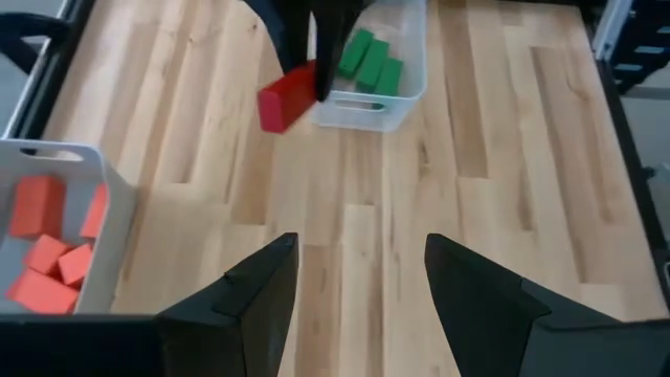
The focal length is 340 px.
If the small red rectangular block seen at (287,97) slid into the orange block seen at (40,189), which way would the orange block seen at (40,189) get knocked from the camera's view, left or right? Left
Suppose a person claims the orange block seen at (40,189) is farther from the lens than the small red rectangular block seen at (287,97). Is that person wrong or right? Right
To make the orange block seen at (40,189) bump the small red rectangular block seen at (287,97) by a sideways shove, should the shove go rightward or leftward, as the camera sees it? Rightward
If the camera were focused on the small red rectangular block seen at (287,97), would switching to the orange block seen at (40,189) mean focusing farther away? Yes
